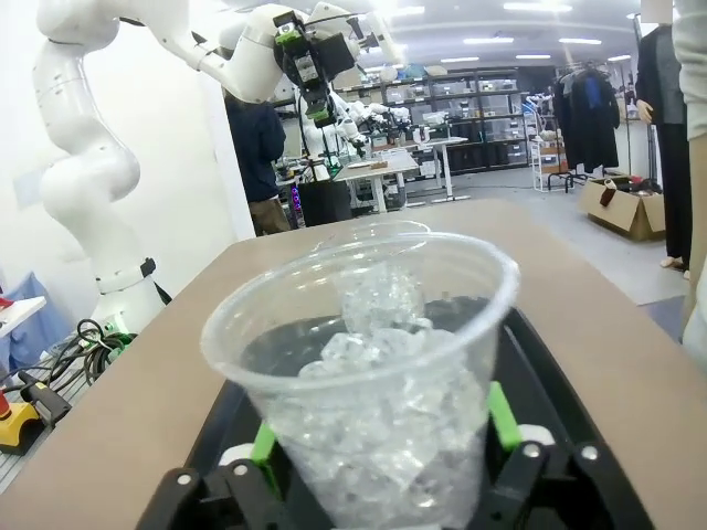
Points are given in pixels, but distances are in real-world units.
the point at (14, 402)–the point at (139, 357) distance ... 38.7 cm.
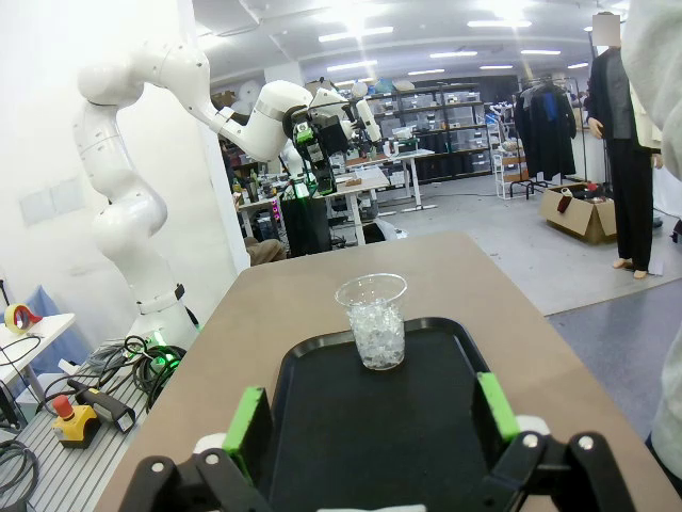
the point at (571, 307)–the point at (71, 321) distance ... 248.0 cm.
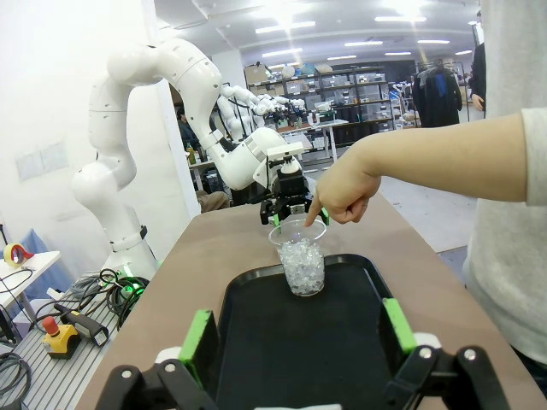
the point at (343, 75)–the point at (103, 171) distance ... 567.8 cm.
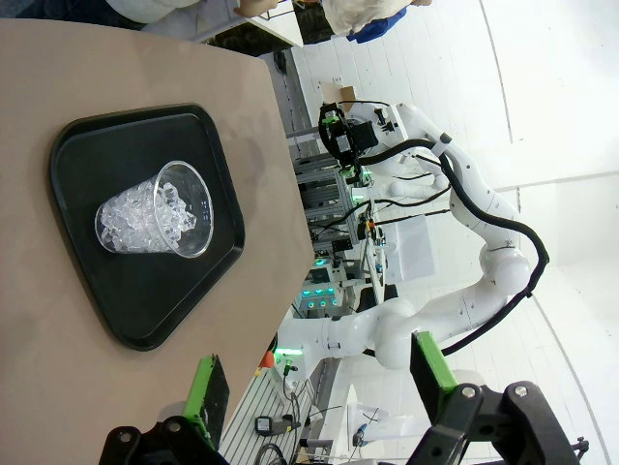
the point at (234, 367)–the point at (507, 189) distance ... 400.0 cm.
